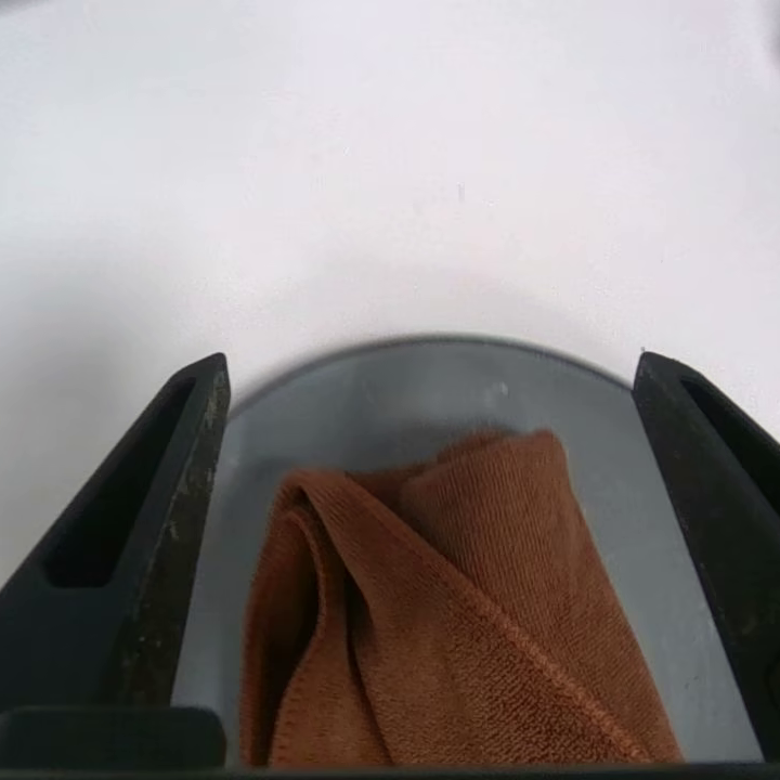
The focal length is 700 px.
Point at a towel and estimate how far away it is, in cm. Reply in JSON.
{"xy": [443, 648], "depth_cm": 18.3}
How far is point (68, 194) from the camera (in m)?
0.31
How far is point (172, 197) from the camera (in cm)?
29.8
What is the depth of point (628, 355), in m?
0.25
